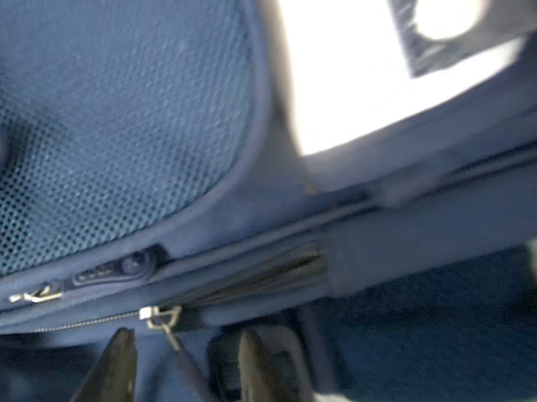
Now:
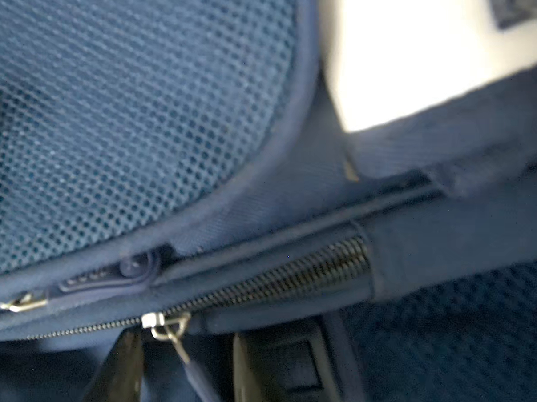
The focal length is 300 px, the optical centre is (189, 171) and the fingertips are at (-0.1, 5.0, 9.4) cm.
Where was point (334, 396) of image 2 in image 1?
[306, 384]
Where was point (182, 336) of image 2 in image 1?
[174, 327]
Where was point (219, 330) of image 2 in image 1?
[204, 320]
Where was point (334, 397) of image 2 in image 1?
[306, 385]
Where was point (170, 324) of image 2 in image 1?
[163, 316]
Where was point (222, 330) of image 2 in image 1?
[207, 321]
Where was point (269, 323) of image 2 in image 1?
[246, 314]
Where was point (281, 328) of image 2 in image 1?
[257, 320]
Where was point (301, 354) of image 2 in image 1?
[277, 347]
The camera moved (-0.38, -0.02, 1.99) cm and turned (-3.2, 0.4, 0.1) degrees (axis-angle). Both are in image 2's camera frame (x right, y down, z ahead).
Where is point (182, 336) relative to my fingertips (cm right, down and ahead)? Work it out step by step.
In image 1: (174, 327)
Lens distortion: small
Without the rotation = (174, 327) rotated by (3.2, -0.4, -0.1) degrees = (173, 306)
Shift in y = 306 - 336 = -30 px
Pixels from centre = 306 - 171 = 135 px
Depth = (focal length * move down - pixels from centre * move ahead) / shift = (300 * (-0.02) - 135 * 1.99) / (-30) = (-6 - 268.65) / (-30) = -274.65 / (-30) = 9.2 cm
Right of the camera: about -0.2 cm
Down from the camera: about 4.7 cm
From the fingertips = (right, down, depth) - fingertips = (-0.2, 4.7, 9.2) - (-0.1, 5.0, 9.4) = (-0.1, -0.3, -0.2) cm
Would the fingertips close on that exact spot? yes
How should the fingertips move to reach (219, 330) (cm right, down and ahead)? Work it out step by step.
In image 1: (204, 320)
Lens distortion: small
Without the rotation = (204, 320) rotated by (3.2, -0.4, -0.1) degrees = (202, 300)
Shift in y = 300 - 330 = -30 px
Pixels from centre = 300 - 171 = 129 px
Depth = (focal length * move down - pixels from centre * move ahead) / shift = (300 * (-0.02) - 129 * 1.99) / (-30) = (-6 - 256.71) / (-30) = -262.71 / (-30) = 8.8 cm
Right of the camera: about 0.9 cm
Down from the camera: about 4.4 cm
From the fingertips = (right, down, depth) - fingertips = (0.9, 4.4, 8.8) - (-0.1, 5.0, 9.4) = (1.0, -0.6, -0.6) cm
Would the fingertips close on that exact spot? yes
